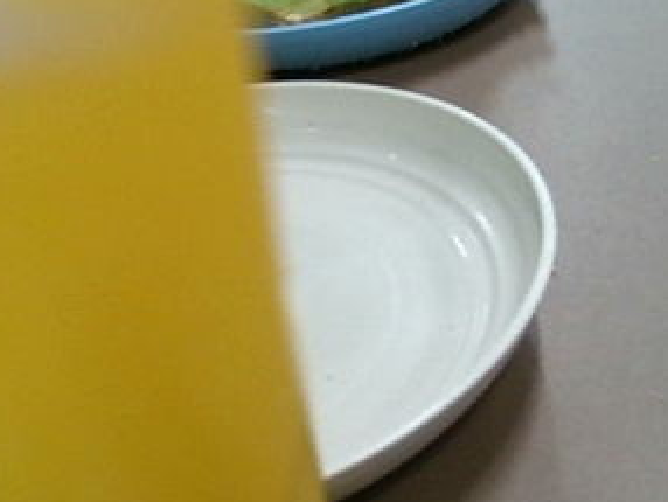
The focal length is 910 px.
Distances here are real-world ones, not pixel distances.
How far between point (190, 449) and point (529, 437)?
0.413 feet

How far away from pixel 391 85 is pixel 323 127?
0.240ft

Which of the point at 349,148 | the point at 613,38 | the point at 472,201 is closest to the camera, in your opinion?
the point at 472,201

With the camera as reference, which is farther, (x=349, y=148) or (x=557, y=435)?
(x=349, y=148)

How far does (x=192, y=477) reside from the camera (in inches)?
3.56

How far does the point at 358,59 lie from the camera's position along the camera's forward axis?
1.244 feet

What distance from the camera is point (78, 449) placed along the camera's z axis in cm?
8.4

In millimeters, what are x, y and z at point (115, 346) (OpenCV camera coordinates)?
(-20, 9, 80)

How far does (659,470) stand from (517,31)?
0.246 meters

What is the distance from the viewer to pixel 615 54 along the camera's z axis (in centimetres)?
35.6

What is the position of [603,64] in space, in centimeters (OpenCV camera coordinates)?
(10.0, -6.9, 35.2)

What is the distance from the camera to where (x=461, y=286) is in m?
0.232

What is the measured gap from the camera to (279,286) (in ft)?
0.315

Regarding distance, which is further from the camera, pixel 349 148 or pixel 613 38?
pixel 613 38

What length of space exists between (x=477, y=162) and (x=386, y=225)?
0.103ft

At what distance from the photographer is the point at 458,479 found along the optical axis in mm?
191

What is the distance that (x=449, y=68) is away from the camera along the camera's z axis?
37.2 cm

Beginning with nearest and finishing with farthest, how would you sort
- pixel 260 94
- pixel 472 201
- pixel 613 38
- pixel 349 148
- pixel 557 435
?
pixel 557 435
pixel 472 201
pixel 349 148
pixel 260 94
pixel 613 38

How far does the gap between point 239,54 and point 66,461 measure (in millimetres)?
41

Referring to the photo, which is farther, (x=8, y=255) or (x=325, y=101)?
(x=325, y=101)

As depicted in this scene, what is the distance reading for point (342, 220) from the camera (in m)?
0.274

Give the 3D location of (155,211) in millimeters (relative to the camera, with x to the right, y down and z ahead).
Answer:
(-15, -3, 77)

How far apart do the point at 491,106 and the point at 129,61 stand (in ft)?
0.916
